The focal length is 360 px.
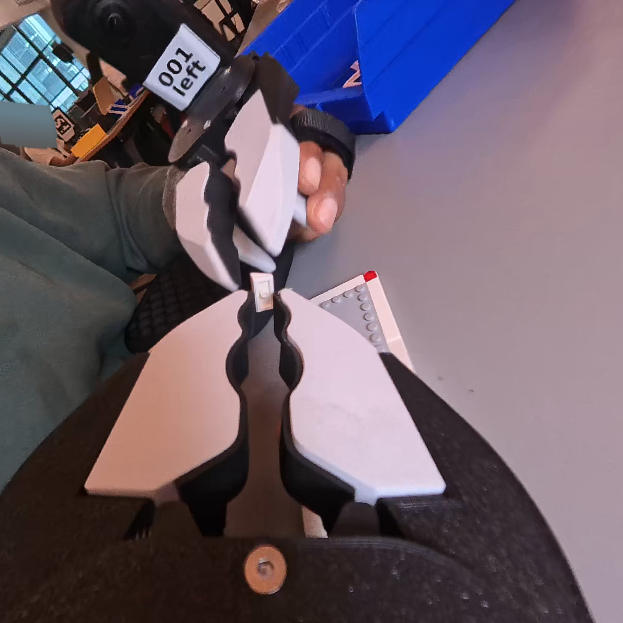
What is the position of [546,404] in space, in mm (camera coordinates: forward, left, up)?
(153, -90, -37)

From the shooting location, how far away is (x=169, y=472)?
63mm

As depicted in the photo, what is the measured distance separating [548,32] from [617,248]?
232mm

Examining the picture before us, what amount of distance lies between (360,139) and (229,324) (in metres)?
0.317

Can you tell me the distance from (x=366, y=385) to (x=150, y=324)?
0.278m

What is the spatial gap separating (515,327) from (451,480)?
0.130 m

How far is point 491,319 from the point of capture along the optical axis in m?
0.186

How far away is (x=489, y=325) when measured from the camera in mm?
184

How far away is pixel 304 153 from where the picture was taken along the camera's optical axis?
0.185 m

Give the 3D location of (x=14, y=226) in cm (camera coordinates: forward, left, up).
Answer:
(28.7, 26.4, 7.5)

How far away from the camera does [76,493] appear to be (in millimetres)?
57

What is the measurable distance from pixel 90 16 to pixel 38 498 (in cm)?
21.2

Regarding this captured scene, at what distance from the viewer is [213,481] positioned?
0.218ft

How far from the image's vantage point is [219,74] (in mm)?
213

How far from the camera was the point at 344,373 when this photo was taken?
0.297 ft

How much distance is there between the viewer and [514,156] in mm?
245

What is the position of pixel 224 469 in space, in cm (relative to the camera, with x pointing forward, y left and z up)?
(6.7, 1.7, -3.0)

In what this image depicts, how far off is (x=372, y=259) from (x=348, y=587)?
0.218 meters
